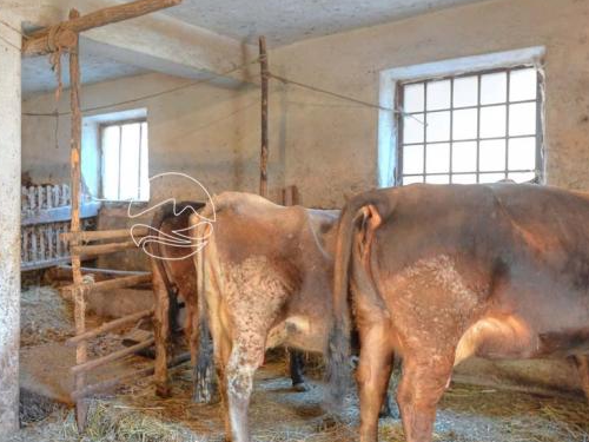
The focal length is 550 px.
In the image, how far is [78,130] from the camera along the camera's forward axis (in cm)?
336

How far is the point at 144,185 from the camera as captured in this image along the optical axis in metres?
6.45

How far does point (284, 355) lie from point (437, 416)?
5.03 feet

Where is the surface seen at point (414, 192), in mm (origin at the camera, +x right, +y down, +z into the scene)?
(515, -135, 2786)

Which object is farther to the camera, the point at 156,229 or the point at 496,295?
the point at 156,229

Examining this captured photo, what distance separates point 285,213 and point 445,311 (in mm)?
975

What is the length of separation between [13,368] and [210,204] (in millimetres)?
1711

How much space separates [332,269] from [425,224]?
53cm

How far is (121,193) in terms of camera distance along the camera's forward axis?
22.3ft

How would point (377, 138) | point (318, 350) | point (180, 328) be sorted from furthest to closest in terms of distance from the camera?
point (377, 138), point (180, 328), point (318, 350)

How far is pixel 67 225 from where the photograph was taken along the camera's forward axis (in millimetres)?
5868

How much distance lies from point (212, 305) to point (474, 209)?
147 cm

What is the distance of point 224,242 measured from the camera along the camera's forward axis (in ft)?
9.83

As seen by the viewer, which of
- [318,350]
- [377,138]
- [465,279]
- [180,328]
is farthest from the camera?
[377,138]

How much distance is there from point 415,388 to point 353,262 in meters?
0.62

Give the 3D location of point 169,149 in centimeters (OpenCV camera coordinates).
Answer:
(-144, -80, 601)

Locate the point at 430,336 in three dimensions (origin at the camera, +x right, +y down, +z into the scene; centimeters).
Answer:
(55, 50, 261)

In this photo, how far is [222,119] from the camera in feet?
18.6

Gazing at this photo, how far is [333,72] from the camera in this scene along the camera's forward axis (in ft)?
17.0

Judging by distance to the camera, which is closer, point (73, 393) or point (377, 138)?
point (73, 393)

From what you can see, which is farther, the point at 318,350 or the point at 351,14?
the point at 351,14

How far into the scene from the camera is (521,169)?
15.7 ft

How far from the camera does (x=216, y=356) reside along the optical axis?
3.47m
